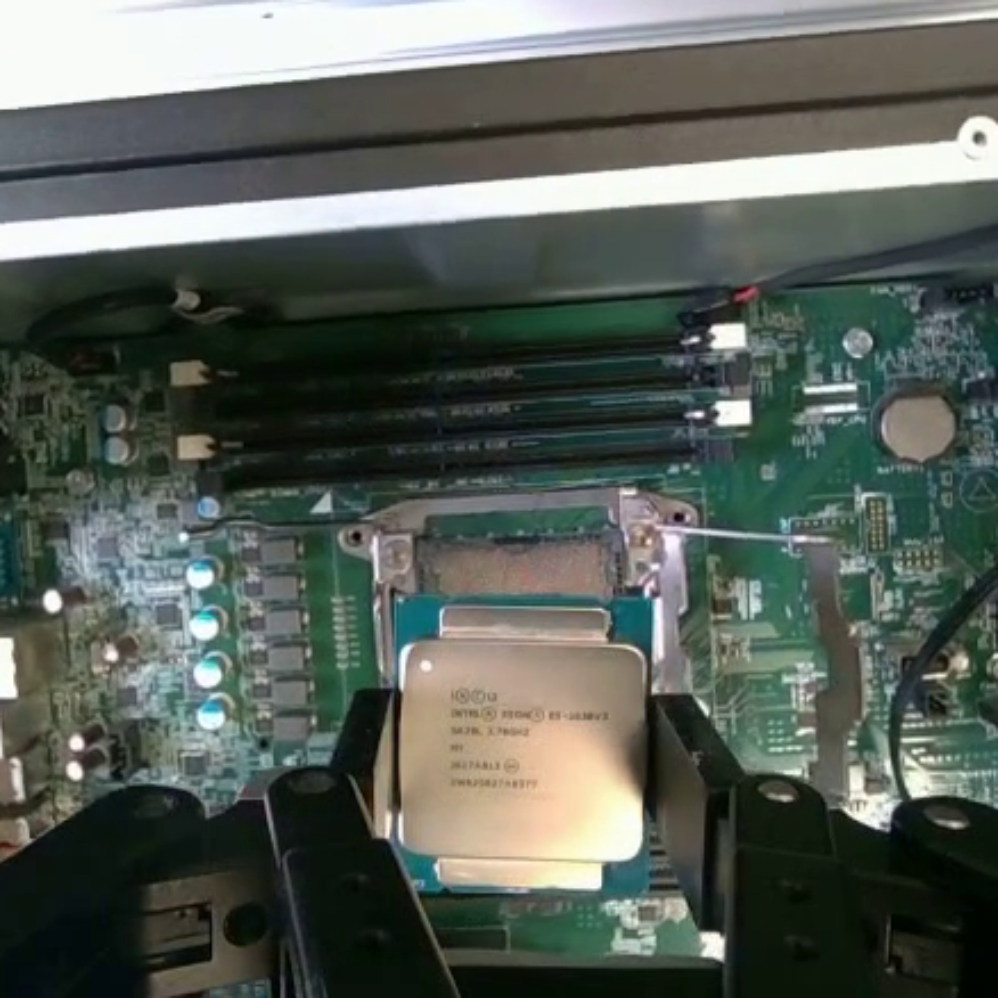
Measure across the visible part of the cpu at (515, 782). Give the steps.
Real size ≈ 4.5 cm
Endpoints: (513, 887), (519, 600)
Size in the image = √((519 - 513)² + (887 - 600)²) = 287 px
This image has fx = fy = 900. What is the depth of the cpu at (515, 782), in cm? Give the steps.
Distance from the camera = focal length · real size / size in the image = 900 · 4.5 / 287 = 14.1 cm
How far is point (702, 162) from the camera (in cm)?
10.6
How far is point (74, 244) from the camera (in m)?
0.112
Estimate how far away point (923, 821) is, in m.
0.099
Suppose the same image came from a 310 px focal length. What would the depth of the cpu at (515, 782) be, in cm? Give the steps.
Distance from the camera = focal length · real size / size in the image = 310 · 4.5 / 287 = 4.9 cm
